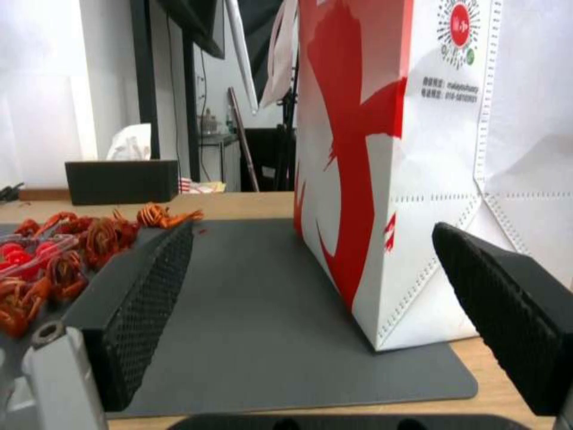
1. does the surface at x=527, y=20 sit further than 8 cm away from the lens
Yes.
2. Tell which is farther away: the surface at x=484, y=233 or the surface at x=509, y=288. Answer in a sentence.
I'd go with the surface at x=484, y=233.
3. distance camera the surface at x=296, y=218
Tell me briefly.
45.6 cm from the camera.
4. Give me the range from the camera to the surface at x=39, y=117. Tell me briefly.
Approximately 72.0 cm.
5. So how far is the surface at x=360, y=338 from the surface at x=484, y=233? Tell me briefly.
Around 12.3 cm.
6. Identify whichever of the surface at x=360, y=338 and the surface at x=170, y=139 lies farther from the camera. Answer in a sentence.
The surface at x=170, y=139 is the more distant one.
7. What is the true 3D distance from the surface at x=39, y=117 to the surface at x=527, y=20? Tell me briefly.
Best guess: 95.3 cm.
